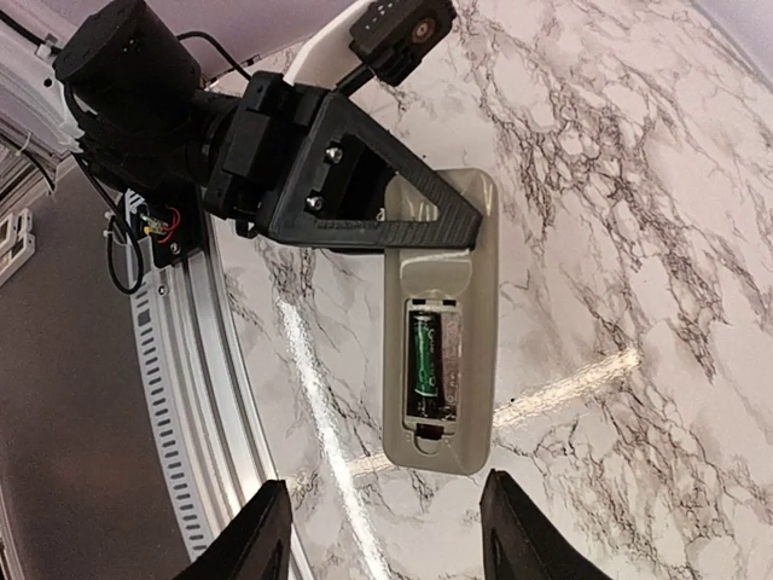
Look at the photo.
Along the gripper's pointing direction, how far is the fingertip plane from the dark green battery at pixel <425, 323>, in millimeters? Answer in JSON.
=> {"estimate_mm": 84}
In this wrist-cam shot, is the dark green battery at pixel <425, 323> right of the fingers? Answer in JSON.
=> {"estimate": true}
